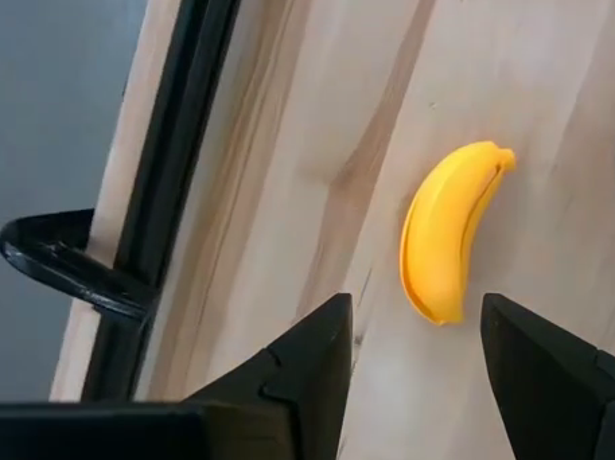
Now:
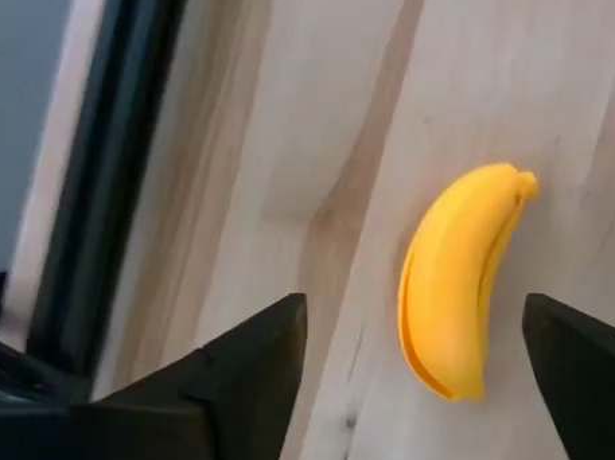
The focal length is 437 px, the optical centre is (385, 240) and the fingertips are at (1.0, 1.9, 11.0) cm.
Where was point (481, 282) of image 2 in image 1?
[463, 237]
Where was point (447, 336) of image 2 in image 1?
[436, 279]
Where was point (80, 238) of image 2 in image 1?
[156, 185]
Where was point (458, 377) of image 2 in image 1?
[443, 308]
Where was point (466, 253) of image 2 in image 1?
[453, 215]
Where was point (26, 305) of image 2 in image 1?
[112, 238]
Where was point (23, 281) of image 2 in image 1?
[108, 217]
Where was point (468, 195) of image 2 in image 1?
[457, 168]
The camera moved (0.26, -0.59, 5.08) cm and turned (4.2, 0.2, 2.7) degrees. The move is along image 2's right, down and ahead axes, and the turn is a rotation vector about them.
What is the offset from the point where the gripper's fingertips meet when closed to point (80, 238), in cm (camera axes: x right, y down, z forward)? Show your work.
In image 1: (156, 185)
Lens distortion: small
Without the rotation = (156, 185) rotated by (-4.2, -0.2, -2.7) degrees = (154, 228)
Parallax in x = 154 - 80 = 74 px
Pixels from centre = 154 - 385 = -231 px
Depth = (focal length · move right - pixels from centre · move ahead) / parallax = (437 · 0.26 - (-231) · 5.08) / 74 = (113.62 - (-1173.48)) / 74 = 1287.1 / 74 = 17.4 cm
Right of the camera = (x - centre x) · depth / focal length = (80 - 385) · 17.4 / 437 = -12.1 cm
Down from the camera = (y - centre y) · depth / focal length = (238 - 240) · 17.4 / 437 = -0.1 cm
From the fingertips = (right, down, depth) - fingertips = (-12.1, -0.1, 17.4) - (1.0, 1.9, 11.0) = (-13.1, -2.0, 6.4) cm
Between the fingers? no
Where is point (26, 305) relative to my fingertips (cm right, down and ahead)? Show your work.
In image 1: (112, 238)
Lens distortion: small
Without the rotation = (112, 238) rotated by (-4.2, -0.2, -2.7) degrees = (110, 283)
Parallax in x = 110 - 26 = 84 px
Pixels from centre = 110 - 385 = -275 px
Depth = (focal length · move right - pixels from centre · move ahead) / parallax = (437 · 0.26 - (-275) · 5.08) / 84 = (113.62 - (-1397)) / 84 = 1510.62 / 84 = 18.0 cm
Right of the camera ≈ -15.0 cm
Down from the camera ≈ 2.7 cm
From the fingertips = (right, down, depth) - fingertips = (-15.0, 2.7, 18.0) - (1.0, 1.9, 11.0) = (-16.0, 0.8, 7.0) cm
Between the fingers? no
